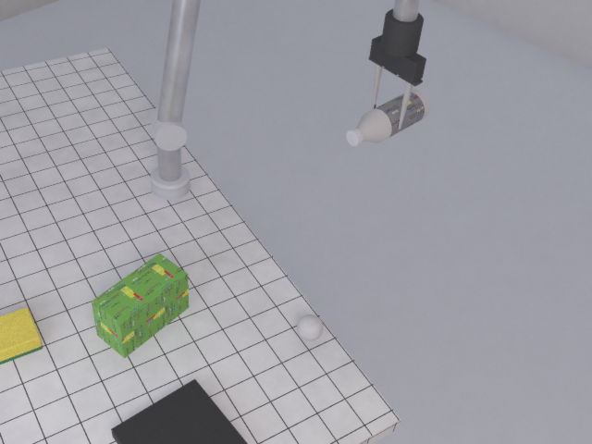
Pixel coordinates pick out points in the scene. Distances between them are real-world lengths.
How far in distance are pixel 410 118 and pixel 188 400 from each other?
2.221 feet

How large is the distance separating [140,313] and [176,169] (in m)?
0.330

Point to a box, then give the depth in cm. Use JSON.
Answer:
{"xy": [141, 304], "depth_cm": 99.2}

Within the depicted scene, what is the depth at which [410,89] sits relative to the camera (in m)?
1.248

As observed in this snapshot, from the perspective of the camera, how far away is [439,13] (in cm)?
378.5

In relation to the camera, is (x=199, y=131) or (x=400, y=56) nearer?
(x=400, y=56)

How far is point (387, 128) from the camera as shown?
51.00 inches

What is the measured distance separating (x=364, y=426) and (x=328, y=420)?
0.050 m

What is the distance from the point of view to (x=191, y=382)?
0.978 meters

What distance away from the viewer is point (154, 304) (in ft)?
3.320

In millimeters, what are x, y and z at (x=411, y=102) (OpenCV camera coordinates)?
(217, -226, 1335)

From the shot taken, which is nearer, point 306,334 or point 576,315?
point 306,334

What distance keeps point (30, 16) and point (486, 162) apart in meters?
2.232

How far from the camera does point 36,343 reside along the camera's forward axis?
3.297 feet

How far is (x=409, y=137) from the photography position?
2956 millimetres

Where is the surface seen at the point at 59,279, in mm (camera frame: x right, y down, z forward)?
(-372, 91, 1115)

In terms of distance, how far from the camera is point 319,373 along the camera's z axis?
3.387 ft

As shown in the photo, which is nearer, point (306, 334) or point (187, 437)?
point (187, 437)
